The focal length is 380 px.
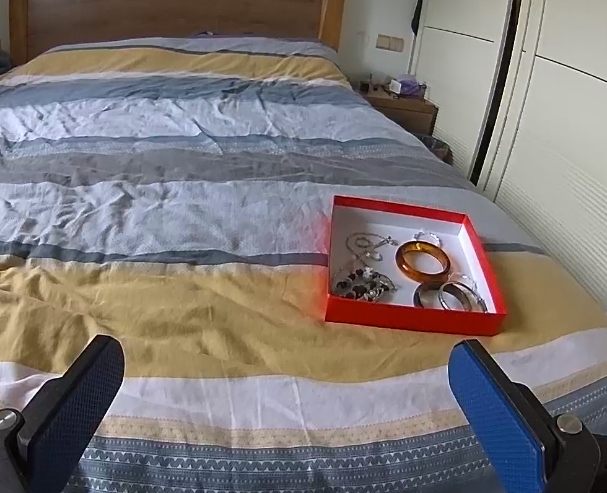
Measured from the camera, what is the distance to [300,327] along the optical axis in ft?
1.238

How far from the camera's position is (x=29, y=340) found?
11.46 inches

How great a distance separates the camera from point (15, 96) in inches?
39.74

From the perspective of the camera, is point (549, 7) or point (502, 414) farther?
point (549, 7)

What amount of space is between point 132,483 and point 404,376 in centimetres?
24.9

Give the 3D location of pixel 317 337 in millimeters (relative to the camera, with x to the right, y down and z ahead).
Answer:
(14, 90, 369)

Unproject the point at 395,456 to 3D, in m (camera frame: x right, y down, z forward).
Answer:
(0.073, 0.165, 0.262)

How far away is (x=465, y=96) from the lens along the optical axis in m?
1.596

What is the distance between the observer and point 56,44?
1.497 m

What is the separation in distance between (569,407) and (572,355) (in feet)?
0.262

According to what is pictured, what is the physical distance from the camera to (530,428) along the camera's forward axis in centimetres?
6.7

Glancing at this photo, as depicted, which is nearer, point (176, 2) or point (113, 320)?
point (113, 320)

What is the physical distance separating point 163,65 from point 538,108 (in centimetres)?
148.5

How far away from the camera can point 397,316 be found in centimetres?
38.2

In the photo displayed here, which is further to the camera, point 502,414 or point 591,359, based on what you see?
point 591,359

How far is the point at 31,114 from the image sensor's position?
2.731 ft

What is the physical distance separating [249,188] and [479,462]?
0.489 m

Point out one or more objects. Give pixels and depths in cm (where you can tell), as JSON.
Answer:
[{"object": "wooden headboard", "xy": [178, 3], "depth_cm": 155.8}, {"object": "white wardrobe", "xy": [588, 56], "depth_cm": 88.6}, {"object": "red tray", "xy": [411, 320], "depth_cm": 38.3}, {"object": "amber bangle", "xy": [422, 260]}, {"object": "nightstand", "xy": [402, 105], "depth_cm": 180.5}, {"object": "bed", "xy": [129, 204], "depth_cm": 52.1}]
